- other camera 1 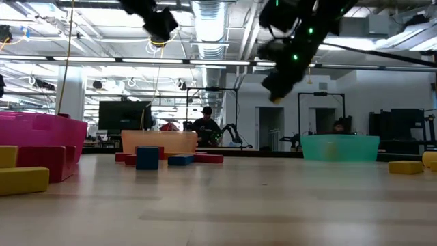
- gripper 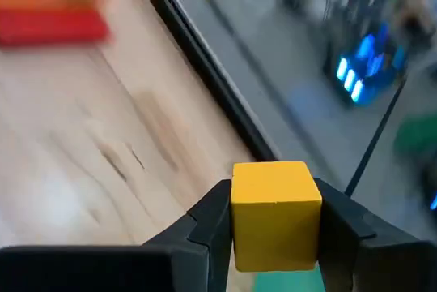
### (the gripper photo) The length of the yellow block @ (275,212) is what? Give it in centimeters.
4.0

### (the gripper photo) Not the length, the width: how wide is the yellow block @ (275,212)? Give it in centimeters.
2.7

